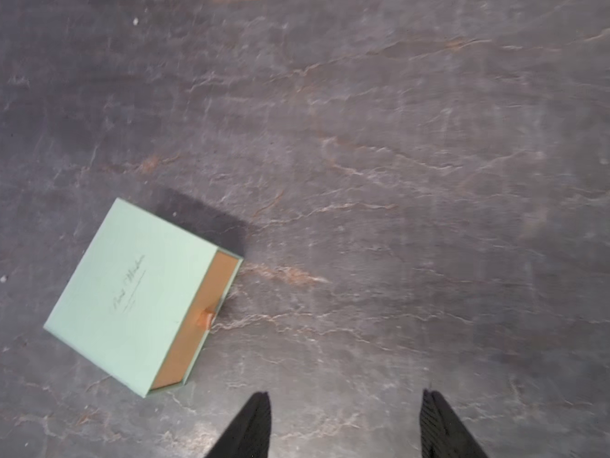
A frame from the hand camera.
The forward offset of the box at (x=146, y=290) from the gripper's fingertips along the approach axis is 9.5 cm.
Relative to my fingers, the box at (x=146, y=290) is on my left.
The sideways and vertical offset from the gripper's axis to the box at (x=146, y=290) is 12.5 cm left and 2.7 cm down.
